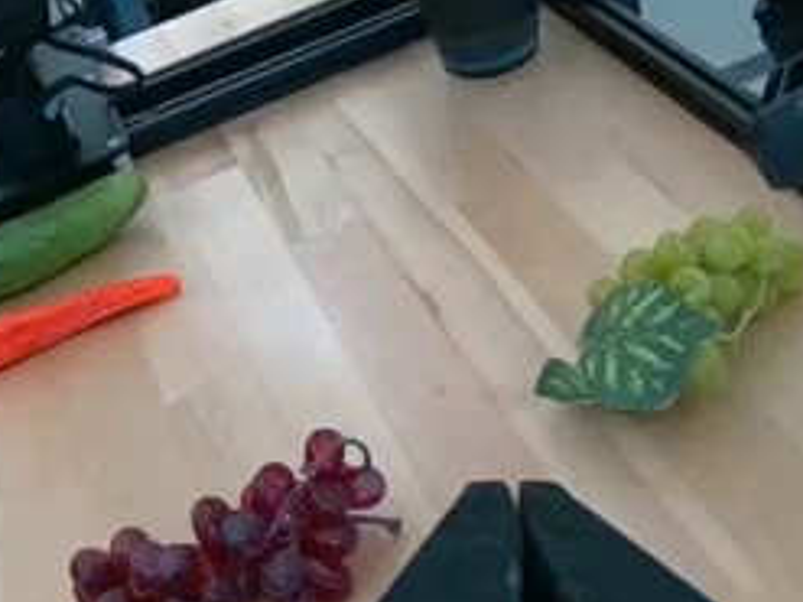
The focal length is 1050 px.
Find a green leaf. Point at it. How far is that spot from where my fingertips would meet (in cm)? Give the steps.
Where the fingertips would meet: pixel (490, 544), depth ≈ 10.9 cm
Green leaf: pixel (642, 336), depth ≈ 42.5 cm
Forward = object depth - fingertip depth = 42.5 - 10.9 = 31.6 cm
Right of the fingertips ≈ 9.2 cm
Down from the fingertips ≈ -3.0 cm
Total distance = sqrt(forward^2 + right^2 + down^2) = sqrt(31.6^2 + 9.2^2 + (-3.0)^2) = 33.0 cm
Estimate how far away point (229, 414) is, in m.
0.521
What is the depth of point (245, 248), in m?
0.620
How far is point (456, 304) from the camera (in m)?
0.542
